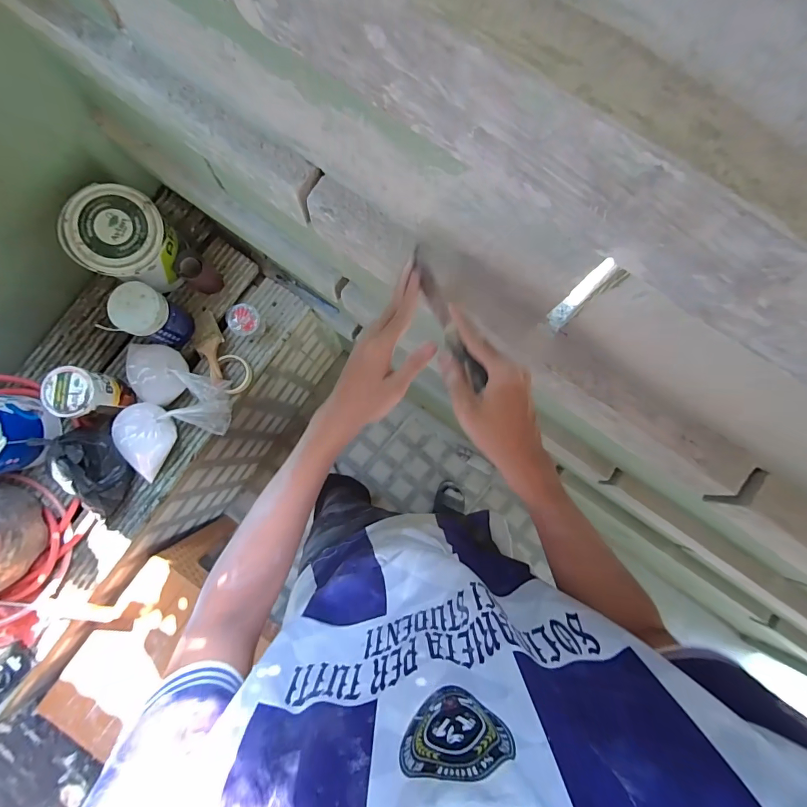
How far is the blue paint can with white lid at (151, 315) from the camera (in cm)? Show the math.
Opposite edges: (106, 302), (195, 326)
Real span ≈ 21.3 cm
Span in the image = sqrt((195 - 106)^2 + (326 - 302)^2) = 92 px
Focal length ≈ 400 px
Distance = focal length * real span / span in the image = 400 * 21.3 / 92 = 92.6 cm
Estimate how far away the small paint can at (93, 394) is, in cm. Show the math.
Opposite edges: (42, 405), (126, 386)
Real span ≈ 19.5 cm
Span in the image = sqrt((126 - 42)^2 + (405 - 386)^2) = 86 px
Distance = focal length * real span / span in the image = 400 * 19.5 / 86 = 90.7 cm
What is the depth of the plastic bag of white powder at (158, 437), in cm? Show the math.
Opposite edges: (133, 469), (231, 404)
Real span ≈ 27.6 cm
Span in the image = sqrt((231 - 133)^2 + (469 - 404)^2) = 118 px
Distance = focal length * real span / span in the image = 400 * 27.6 / 118 = 93.6 cm
